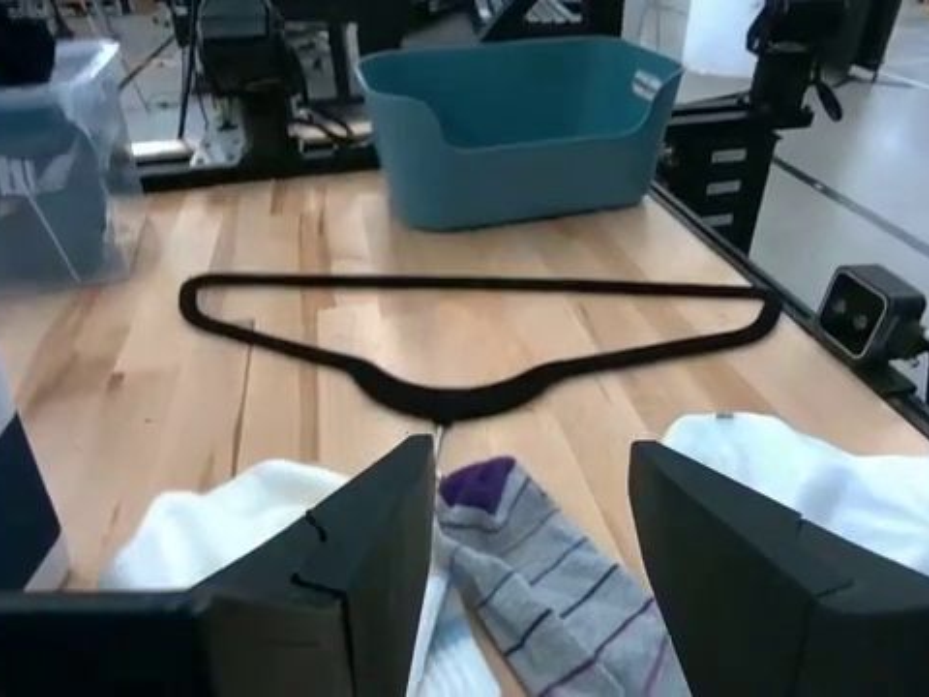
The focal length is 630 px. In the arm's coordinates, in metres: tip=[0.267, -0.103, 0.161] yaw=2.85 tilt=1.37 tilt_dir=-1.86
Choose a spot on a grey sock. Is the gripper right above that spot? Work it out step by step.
Grey sock: at (568, 610)
Going straight down, the gripper lands: below the picture
Error right in the picture: about 0.029 m
Error up in the picture: about 0.082 m
Picture right, in the arm's axes = (cos(yaw), sin(yaw)) = (cos(2.85), sin(2.85)) = (-0.958, 0.287)
Picture up, in the arm's axes = (-sin(yaw), cos(yaw)) = (-0.287, -0.958)
Move = error right * picture right + error up * picture up = 0.029 * (-0.958, 0.287) + 0.082 * (-0.287, -0.958) = (-0.051, -0.070) m
Goal = tip + move = (0.267, -0.103) + (-0.051, -0.070) = (0.216, -0.173) m
Length of the move = sqrt((-0.051)^2 + (-0.070)^2) = 0.087 m
Lined up (within 0.02 m)? 0.087 >= 0.02, so no
